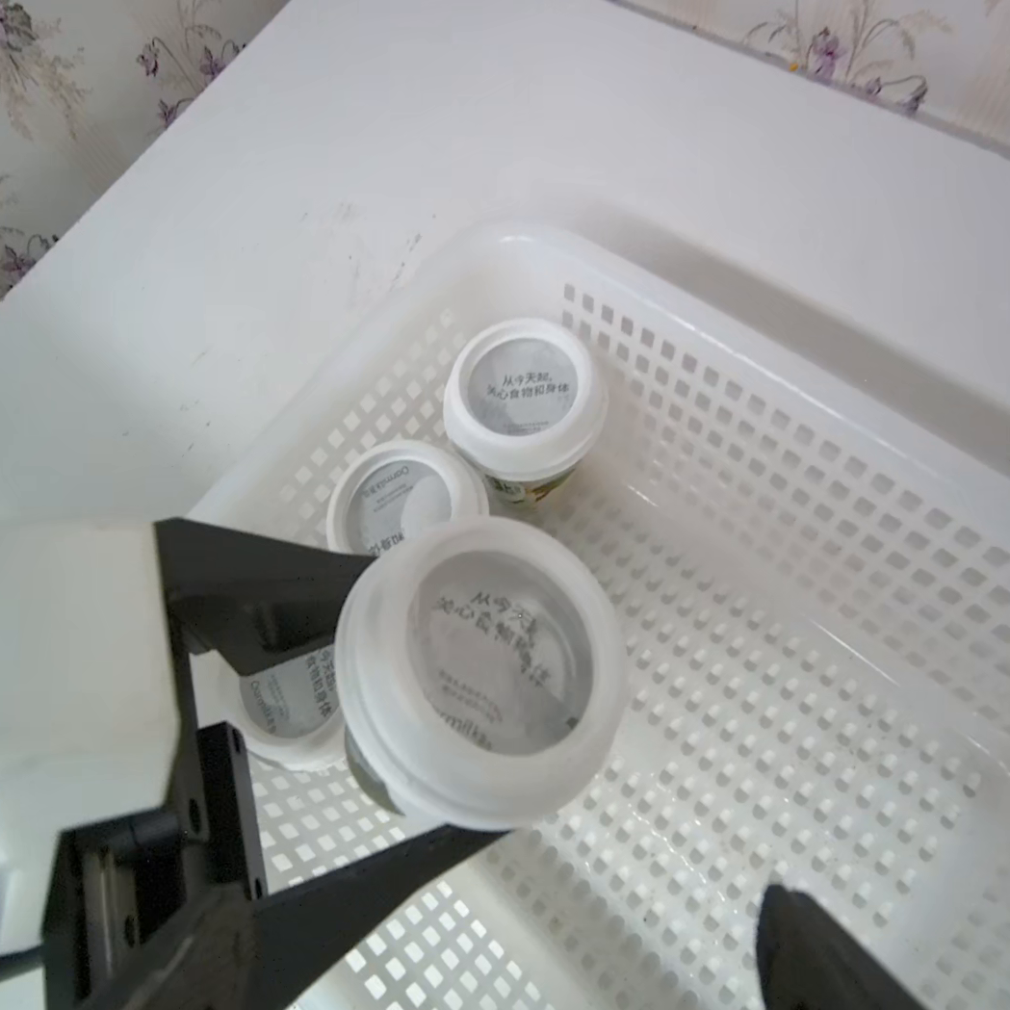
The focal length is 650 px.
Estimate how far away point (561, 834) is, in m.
0.30
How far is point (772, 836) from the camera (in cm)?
28.3
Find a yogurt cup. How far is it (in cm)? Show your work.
Location: (524, 394)
Endpoints: (463, 456), (588, 350)
Span in pixels = √((588 − 463)² + (456 − 350)²) = 164 px
Physical span ≈ 7.0 cm
Depth = focal length × physical span ÷ span in pixels = 650 × 7.0 ÷ 164 = 27.7 cm
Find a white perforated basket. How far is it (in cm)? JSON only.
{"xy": [947, 722], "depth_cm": 28.5}
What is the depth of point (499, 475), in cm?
28.1
